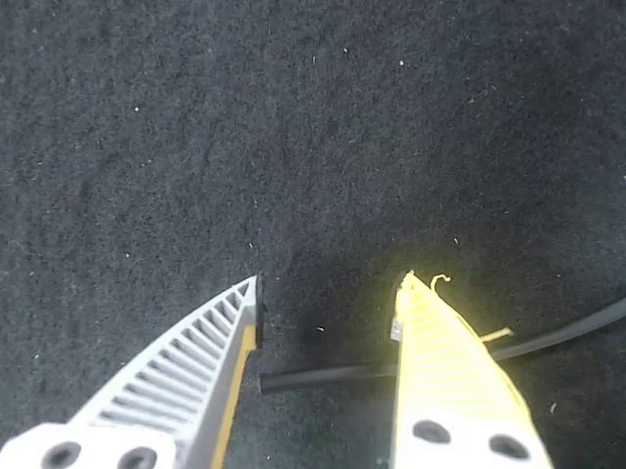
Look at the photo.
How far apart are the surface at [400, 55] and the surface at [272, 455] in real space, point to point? 5.5 inches
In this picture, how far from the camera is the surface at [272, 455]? 5.6 inches
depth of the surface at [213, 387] 3.2 inches
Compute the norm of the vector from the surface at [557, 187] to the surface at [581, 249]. 0.9 inches
